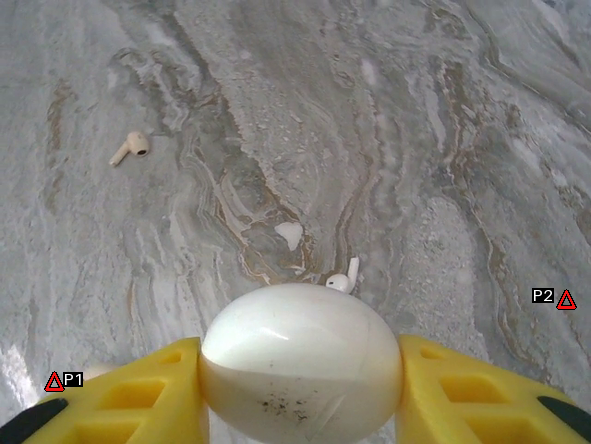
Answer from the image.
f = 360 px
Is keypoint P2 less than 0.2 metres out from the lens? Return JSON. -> {"result": false}
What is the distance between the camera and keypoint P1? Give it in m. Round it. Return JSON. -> {"result_m": 0.20}
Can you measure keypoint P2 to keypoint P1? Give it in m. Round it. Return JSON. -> {"result_m": 0.34}
